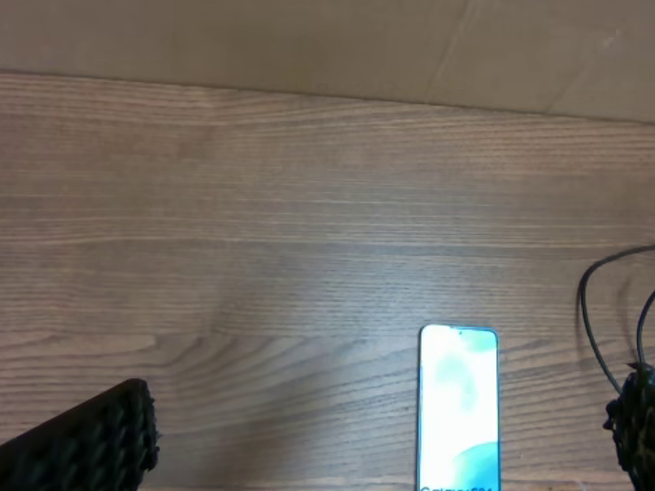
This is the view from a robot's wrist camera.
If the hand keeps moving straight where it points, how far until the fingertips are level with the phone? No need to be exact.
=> 21 cm
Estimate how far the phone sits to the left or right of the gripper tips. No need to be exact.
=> 8 cm to the right
